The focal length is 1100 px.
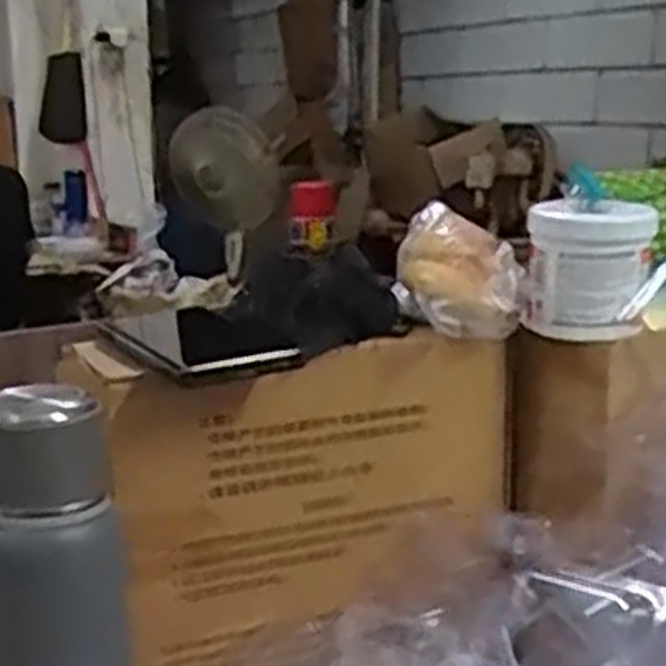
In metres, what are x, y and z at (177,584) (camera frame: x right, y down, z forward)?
(-0.099, 0.161, 0.690)

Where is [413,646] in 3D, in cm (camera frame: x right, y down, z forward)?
(4.7, 18.1, 62.7)

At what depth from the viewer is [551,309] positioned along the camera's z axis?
0.732 m

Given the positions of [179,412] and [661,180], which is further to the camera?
[661,180]

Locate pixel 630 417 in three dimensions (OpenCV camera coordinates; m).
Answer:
(0.187, 0.054, 0.705)

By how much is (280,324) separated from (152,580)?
18.1 centimetres

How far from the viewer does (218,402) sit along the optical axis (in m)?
0.672

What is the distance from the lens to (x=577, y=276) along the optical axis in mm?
716

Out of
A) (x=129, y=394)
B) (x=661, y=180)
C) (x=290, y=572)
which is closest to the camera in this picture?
(x=129, y=394)

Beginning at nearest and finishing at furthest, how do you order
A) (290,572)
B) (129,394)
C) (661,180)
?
(129,394) < (290,572) < (661,180)

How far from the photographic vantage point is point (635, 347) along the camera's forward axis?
725mm

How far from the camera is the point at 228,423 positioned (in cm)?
67.7

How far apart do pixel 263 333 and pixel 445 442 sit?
0.153 meters

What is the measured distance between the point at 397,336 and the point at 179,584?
0.215 m

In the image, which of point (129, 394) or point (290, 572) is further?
point (290, 572)

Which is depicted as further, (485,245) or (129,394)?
(485,245)

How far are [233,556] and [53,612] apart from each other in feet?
0.390

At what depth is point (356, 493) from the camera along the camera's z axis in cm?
72.7

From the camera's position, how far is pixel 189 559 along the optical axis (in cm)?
68.9

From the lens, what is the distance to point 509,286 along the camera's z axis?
73.2 centimetres

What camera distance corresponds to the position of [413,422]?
73.4 cm

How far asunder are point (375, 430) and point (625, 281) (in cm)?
18.5

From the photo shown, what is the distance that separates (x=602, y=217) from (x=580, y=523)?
0.196m
